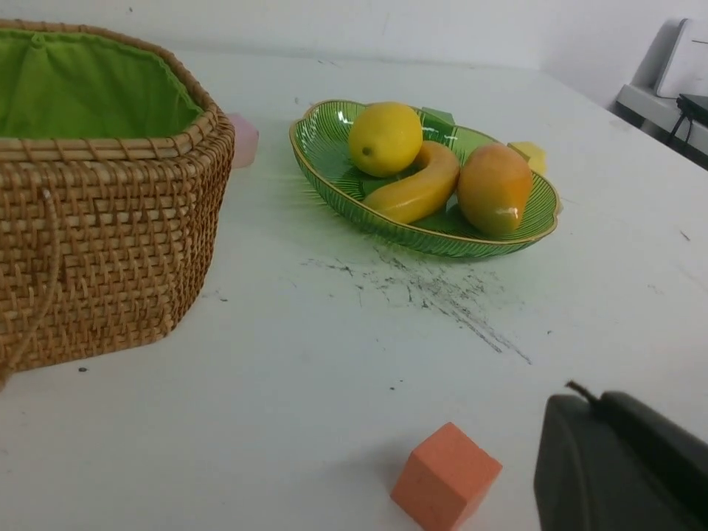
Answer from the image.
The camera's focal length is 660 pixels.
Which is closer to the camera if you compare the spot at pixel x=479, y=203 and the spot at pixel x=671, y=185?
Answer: the spot at pixel x=479, y=203
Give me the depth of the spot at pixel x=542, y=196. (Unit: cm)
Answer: 58.2cm
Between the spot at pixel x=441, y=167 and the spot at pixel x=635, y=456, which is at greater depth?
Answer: the spot at pixel x=441, y=167
